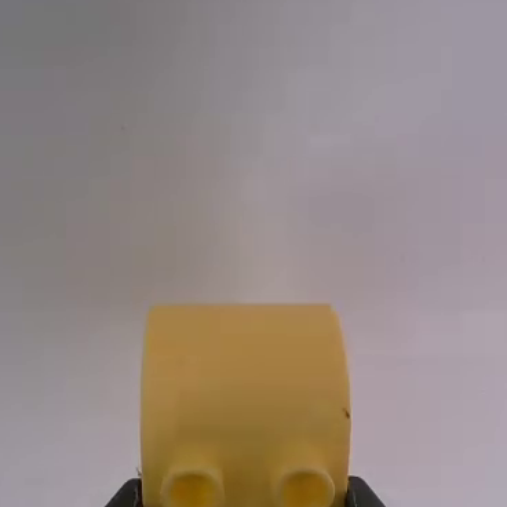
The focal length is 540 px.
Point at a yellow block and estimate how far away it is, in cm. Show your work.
Position in the image: (245, 425)
Edge pixels: (142, 461), (348, 458)
Size in the image = √((348 − 142)² + (461 − 458)²) = 206 px
Real size ≈ 3.2 cm
Distance from the camera = focal length × real size ÷ size in the image = 540 × 3.2 ÷ 206 = 8.4 cm
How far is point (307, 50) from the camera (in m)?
0.121
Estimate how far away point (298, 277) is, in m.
0.147
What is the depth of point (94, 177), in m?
0.124
